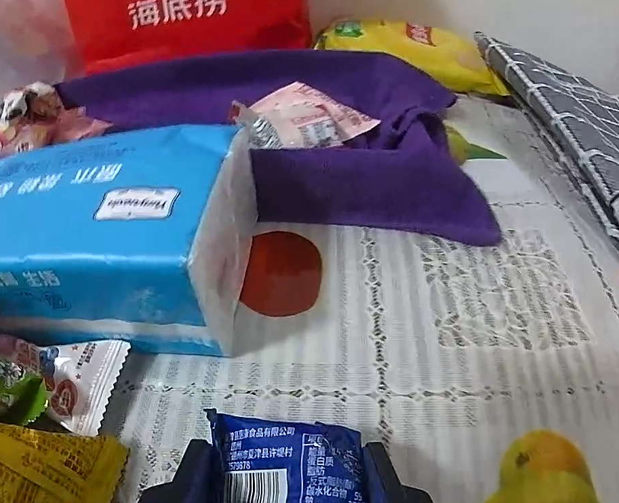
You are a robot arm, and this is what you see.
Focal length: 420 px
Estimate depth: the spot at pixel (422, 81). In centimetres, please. 31.0 cm
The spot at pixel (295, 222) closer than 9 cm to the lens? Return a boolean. false
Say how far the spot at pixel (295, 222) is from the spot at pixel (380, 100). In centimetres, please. 13.5 cm
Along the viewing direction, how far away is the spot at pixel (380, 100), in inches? 11.2 in
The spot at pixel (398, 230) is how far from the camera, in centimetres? 20.5 cm
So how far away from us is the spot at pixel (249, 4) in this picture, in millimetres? 321 mm
